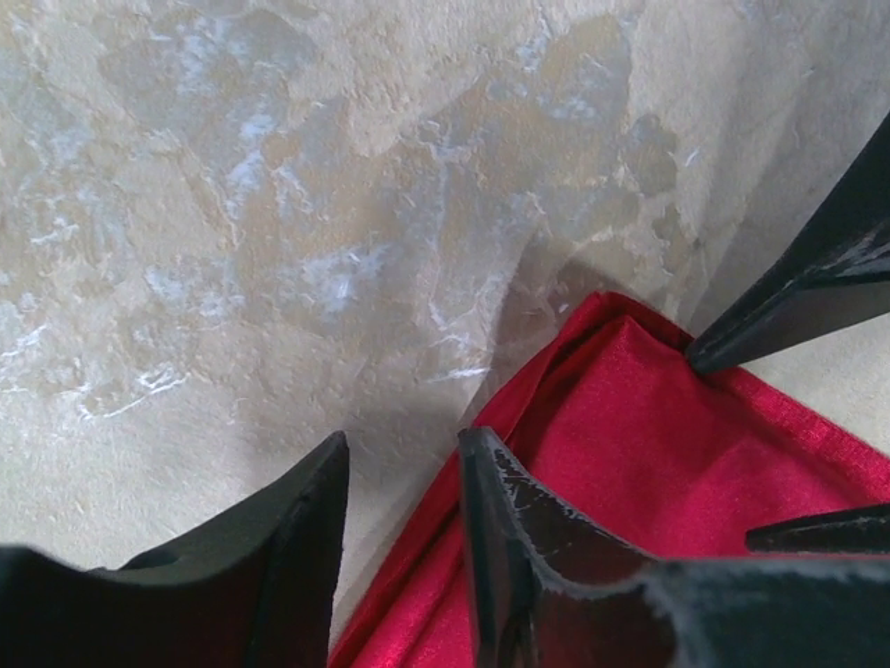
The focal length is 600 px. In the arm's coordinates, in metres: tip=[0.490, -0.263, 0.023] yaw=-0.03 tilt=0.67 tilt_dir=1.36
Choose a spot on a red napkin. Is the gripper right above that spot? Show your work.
Red napkin: pixel (691, 458)
Spot straight below the gripper: (410, 432)
Offset right in the picture: about 0.078 m
Offset up in the picture: about -0.011 m
Picture right, in the arm's axes = (cos(yaw), sin(yaw)) = (cos(-0.03), sin(-0.03)) = (1.000, -0.030)
Picture up, in the arm's axes = (-sin(yaw), cos(yaw)) = (0.030, 1.000)
Move = offset right * picture right + offset up * picture up = 0.078 * (1.000, -0.030) + (-0.011) * (0.030, 1.000) = (0.078, -0.013) m
Target = tip + move = (0.490, -0.263) + (0.078, -0.013) = (0.568, -0.276) m
Distance to move = sqrt(0.078^2 + (-0.013)^2) = 0.079 m
Lined up (within 0.02 m)? 0.079 >= 0.02, so no
